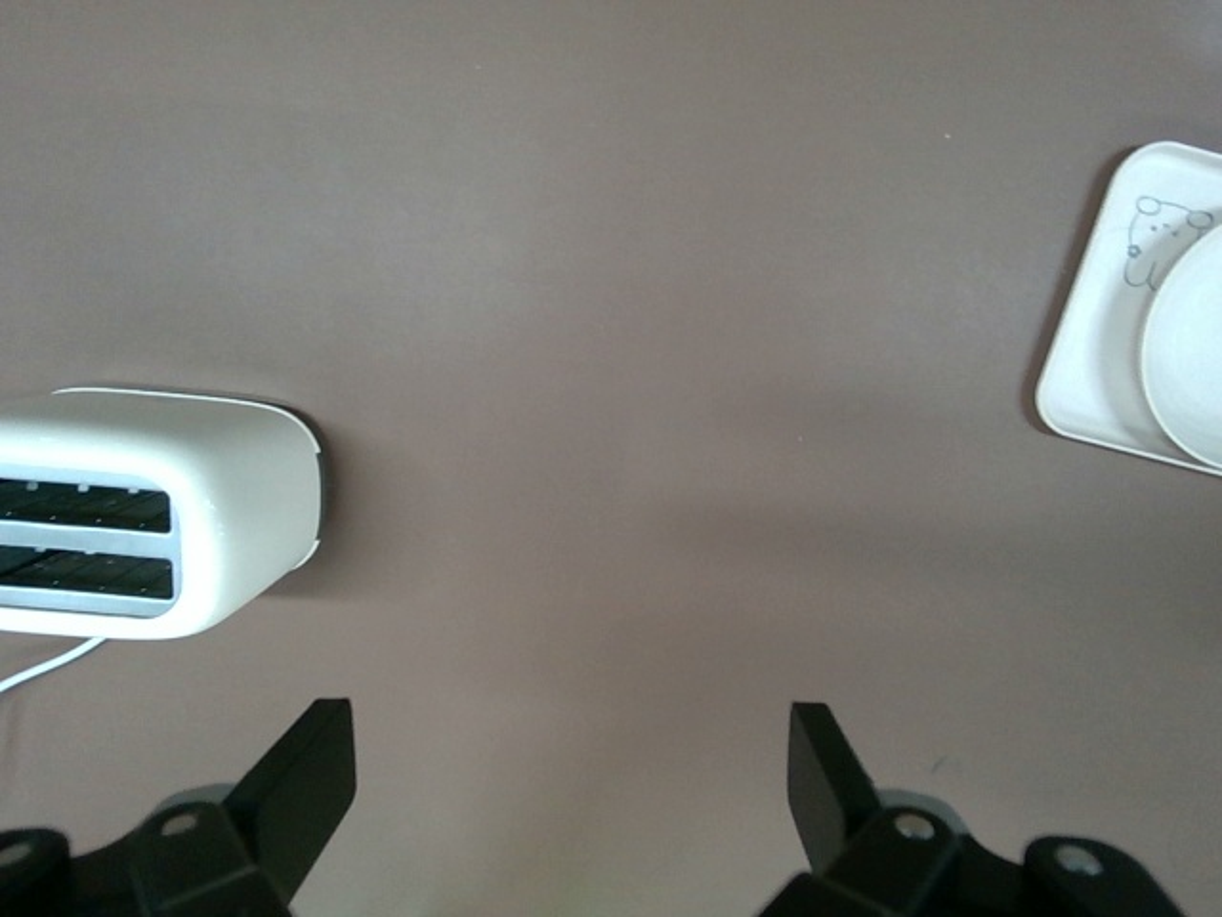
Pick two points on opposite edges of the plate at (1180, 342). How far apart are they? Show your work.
Physical span ≈ 14.4 cm
Edge pixels: (1181, 258), (1181, 446)
Span in the image = 446 - 258 = 188 px
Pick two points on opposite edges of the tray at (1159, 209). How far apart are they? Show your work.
Physical span ≈ 22.1 cm
Edge pixels: (1129, 157), (1129, 451)
Span in the image = 451 - 157 = 294 px
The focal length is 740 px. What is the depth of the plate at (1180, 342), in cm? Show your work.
Distance from the camera = focal length * physical span / span in the image = 740 * 14.4 / 188 = 56.7 cm
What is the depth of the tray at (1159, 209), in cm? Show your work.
Distance from the camera = focal length * physical span / span in the image = 740 * 22.1 / 294 = 55.6 cm
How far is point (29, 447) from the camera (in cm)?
41.4
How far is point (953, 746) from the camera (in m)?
0.635
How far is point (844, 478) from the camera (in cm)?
58.8
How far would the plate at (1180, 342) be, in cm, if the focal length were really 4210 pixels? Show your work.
Distance from the camera = focal length * physical span / span in the image = 4210 * 14.4 / 188 = 322.5 cm
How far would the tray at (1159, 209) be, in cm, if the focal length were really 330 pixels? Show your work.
Distance from the camera = focal length * physical span / span in the image = 330 * 22.1 / 294 = 24.8 cm
